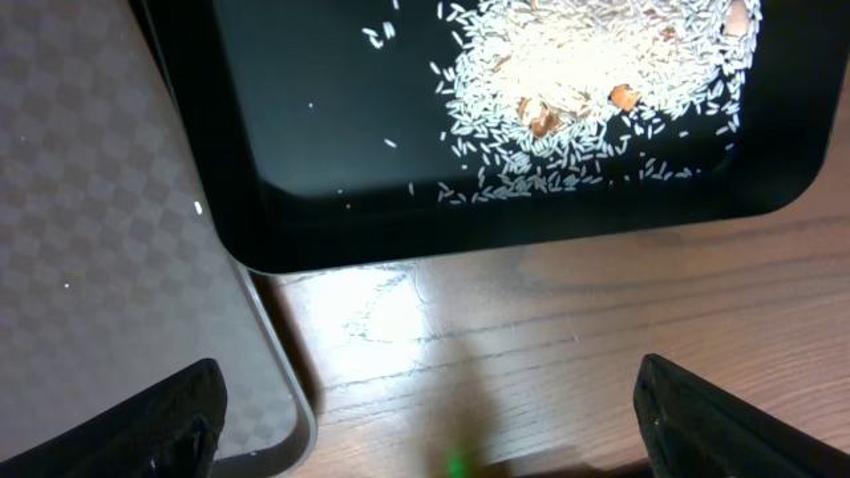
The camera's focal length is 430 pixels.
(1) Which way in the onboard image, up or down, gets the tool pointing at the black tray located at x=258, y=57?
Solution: up
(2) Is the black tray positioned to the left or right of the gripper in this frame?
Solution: left
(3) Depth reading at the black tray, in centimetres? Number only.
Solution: 20.0
